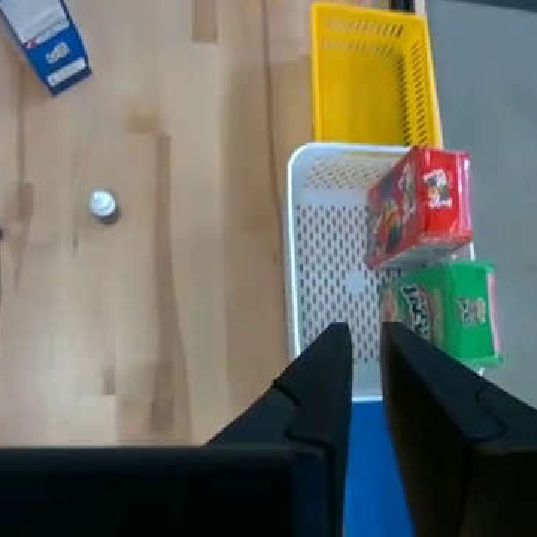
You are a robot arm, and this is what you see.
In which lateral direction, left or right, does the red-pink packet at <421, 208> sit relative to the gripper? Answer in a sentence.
With the gripper as reference, the red-pink packet at <421, 208> sits to the right.

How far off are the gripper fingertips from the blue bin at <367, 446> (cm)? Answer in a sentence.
The gap between the jaw tips and the blue bin at <367, 446> is about 34.2 cm.

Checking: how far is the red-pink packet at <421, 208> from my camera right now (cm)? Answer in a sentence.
From where the picture was taken, the red-pink packet at <421, 208> is about 34.4 cm away.

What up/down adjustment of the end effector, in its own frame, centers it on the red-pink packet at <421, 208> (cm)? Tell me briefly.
It's 2.8 cm down.

